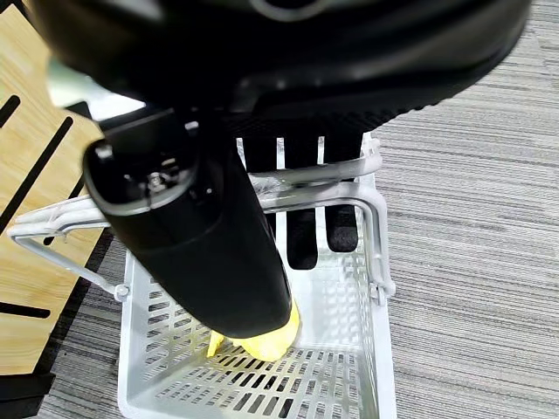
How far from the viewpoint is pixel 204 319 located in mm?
76

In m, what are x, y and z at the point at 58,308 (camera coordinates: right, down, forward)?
(-0.450, 0.184, 0.532)

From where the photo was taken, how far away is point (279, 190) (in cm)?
11.0

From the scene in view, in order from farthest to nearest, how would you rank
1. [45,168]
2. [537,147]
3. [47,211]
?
1. [537,147]
2. [45,168]
3. [47,211]

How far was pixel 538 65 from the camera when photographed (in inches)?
34.76

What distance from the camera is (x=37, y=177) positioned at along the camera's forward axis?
0.467 m

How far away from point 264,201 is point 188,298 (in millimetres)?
52

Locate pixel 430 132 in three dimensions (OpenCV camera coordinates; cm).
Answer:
(45.7, -26.1, 79.5)

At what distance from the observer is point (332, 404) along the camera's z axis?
0.273 metres

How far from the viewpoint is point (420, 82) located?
50 millimetres

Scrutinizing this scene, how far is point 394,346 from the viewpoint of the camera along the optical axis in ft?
1.798

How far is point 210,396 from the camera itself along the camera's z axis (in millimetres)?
299

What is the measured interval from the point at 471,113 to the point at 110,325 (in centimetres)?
117.0

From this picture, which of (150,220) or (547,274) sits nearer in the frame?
(150,220)

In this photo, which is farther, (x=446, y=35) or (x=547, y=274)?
(x=547, y=274)

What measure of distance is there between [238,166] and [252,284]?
0.105 ft

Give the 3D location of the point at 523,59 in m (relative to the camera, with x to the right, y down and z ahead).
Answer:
(0.856, -0.556, 0.901)

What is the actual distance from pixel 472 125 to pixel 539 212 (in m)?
0.310

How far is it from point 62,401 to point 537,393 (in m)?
0.972

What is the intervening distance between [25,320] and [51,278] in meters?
0.081

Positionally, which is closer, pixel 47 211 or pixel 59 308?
pixel 47 211

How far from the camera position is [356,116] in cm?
6.2

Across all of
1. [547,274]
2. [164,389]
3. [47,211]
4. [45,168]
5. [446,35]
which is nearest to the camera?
[446,35]
